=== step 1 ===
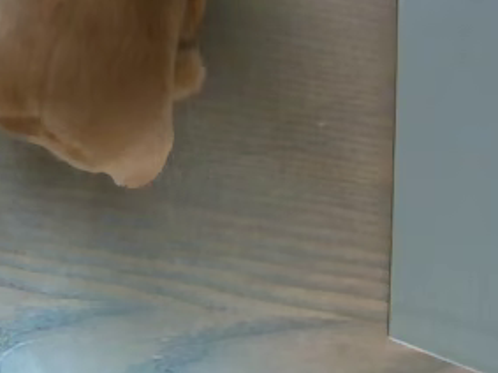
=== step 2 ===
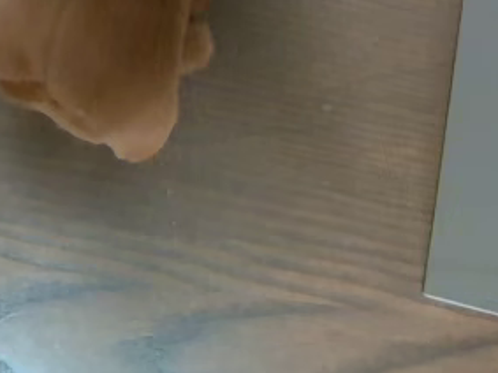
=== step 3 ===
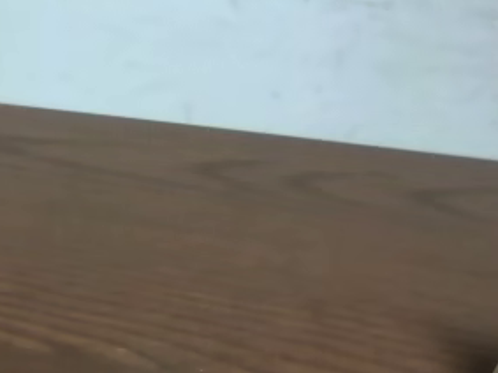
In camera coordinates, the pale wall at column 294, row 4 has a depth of 0.561 m.
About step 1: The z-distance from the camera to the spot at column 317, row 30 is 0.307 m.
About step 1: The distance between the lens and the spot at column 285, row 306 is 0.294 m.
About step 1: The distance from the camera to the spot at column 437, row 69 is 0.273 m.
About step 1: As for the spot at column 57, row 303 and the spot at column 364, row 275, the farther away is the spot at column 364, row 275.
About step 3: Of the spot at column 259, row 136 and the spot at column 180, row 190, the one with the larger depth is the spot at column 259, row 136.
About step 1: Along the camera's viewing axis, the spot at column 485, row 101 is 0.234 m out.
